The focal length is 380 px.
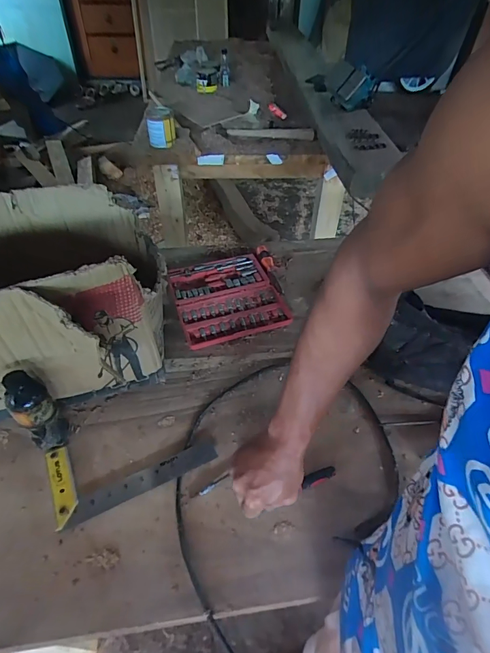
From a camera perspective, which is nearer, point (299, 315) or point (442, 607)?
point (442, 607)

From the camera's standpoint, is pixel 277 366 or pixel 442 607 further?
pixel 277 366

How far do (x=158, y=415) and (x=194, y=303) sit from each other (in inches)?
10.98

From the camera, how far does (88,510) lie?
0.56 meters

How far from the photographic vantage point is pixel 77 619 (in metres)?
0.48

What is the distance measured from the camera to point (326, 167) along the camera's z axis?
5.088ft

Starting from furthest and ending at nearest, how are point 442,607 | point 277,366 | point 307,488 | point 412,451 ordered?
1. point 277,366
2. point 412,451
3. point 307,488
4. point 442,607

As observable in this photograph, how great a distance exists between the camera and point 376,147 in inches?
49.93

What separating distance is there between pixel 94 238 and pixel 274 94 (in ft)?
4.54

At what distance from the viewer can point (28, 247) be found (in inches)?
31.06

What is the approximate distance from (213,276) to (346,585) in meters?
0.68

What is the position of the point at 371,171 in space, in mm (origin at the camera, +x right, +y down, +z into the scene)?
(375, -460, 1130)

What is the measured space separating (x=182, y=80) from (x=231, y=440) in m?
1.99

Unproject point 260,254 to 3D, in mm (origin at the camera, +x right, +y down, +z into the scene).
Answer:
(40, -189, 997)

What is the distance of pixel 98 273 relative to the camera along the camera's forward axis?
1.711ft

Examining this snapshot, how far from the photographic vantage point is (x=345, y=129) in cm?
134.9

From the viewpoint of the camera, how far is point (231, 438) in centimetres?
65.5

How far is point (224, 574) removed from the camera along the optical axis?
515 mm

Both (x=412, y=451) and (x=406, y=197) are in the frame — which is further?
(x=412, y=451)

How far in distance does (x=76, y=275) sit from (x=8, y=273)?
403 millimetres

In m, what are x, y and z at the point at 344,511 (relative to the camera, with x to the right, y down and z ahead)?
(0.147, 0.275, 0.569)

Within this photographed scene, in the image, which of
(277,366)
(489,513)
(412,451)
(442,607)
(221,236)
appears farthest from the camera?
(221,236)

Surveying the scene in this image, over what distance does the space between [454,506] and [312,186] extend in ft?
9.08
